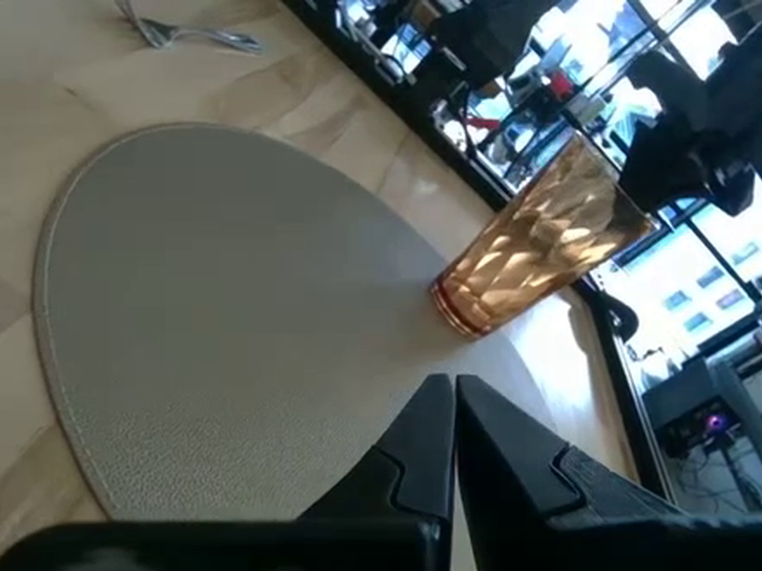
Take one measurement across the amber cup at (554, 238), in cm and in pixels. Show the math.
True size ≈ 16.0 cm
Edges: (461, 332), (617, 176)
Size in pixels = sqrt((617 - 461)^2 + (332 - 176)^2) = 221 px
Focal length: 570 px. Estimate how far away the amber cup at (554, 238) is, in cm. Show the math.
Distance from the camera = focal length * true size / size in pixels = 570 * 16.0 / 221 = 41.3 cm
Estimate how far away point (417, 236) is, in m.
0.505
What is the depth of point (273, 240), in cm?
34.1
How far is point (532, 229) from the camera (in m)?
0.396
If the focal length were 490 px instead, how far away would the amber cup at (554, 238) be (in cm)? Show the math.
Distance from the camera = focal length * true size / size in pixels = 490 * 16.0 / 221 = 35.5 cm
